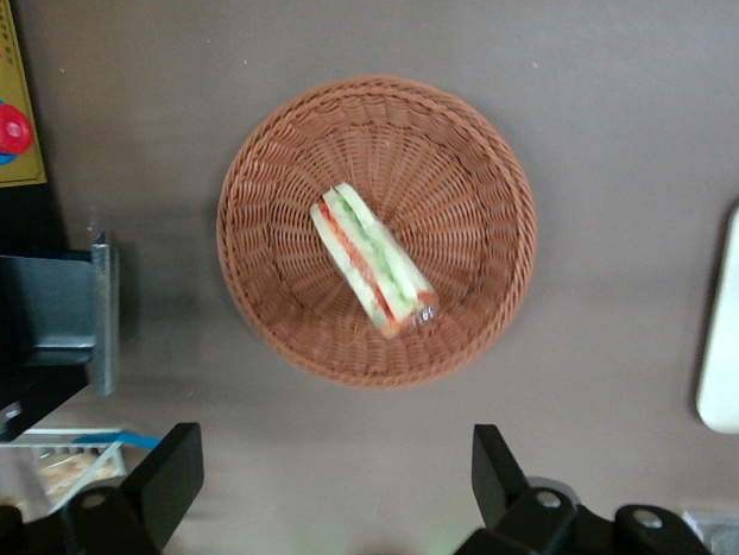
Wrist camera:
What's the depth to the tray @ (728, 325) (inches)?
Roughly 18 inches.
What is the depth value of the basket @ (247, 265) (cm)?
46 centimetres, roughly.
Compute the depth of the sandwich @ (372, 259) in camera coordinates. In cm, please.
39 centimetres from the camera.
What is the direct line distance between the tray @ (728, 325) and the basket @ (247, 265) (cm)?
It's about 50 centimetres.
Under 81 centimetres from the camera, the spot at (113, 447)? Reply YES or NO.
YES
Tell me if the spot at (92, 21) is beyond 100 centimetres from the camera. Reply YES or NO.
NO
